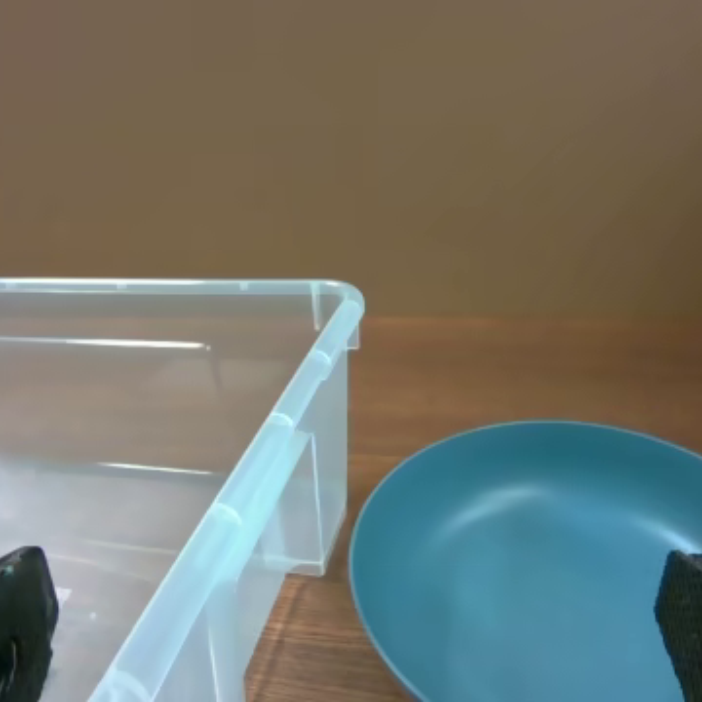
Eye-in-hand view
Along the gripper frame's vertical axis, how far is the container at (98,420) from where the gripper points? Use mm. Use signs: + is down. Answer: +146
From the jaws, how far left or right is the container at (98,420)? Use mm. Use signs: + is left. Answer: +184
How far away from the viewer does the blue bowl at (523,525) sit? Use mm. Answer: 357
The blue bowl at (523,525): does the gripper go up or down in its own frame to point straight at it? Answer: down
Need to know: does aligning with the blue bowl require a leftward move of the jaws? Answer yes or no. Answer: no
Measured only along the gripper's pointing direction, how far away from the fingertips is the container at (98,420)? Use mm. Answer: 288
